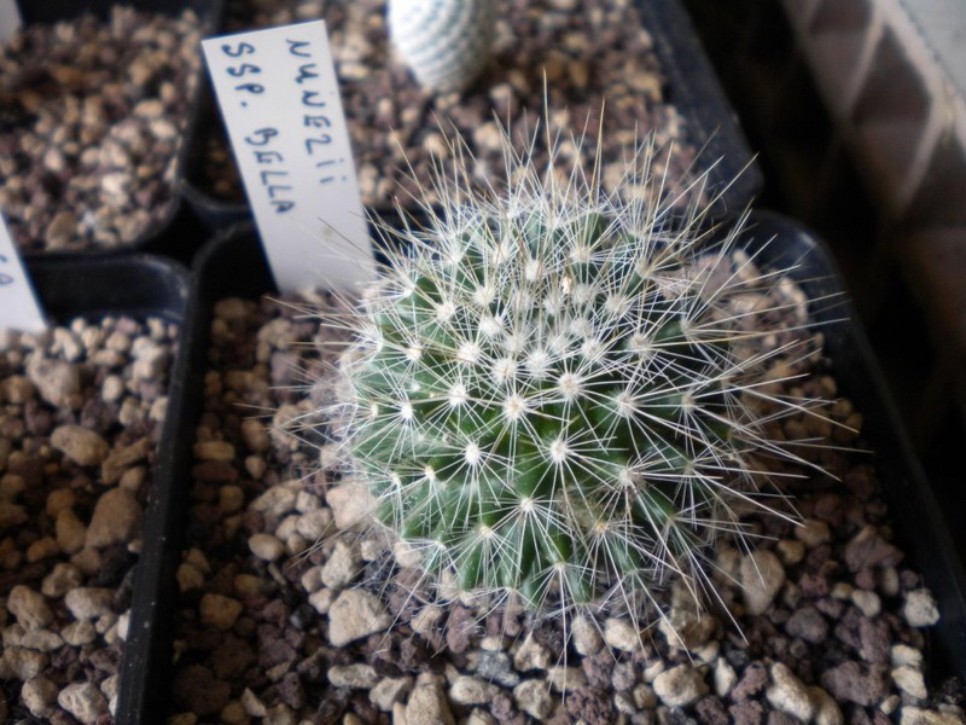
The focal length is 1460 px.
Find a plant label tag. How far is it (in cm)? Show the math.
Position in the image: (294, 154)
Opposite edges: (257, 30), (332, 286)
Span in the image = sqrt((332 - 257)^2 + (286 - 30)^2) = 267 px
Physical span ≈ 3.5 cm
Distance = focal length * physical span / span in the image = 1460 * 3.5 / 267 = 19.1 cm
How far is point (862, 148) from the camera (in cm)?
23.1
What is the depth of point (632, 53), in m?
0.245
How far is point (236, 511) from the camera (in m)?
0.186
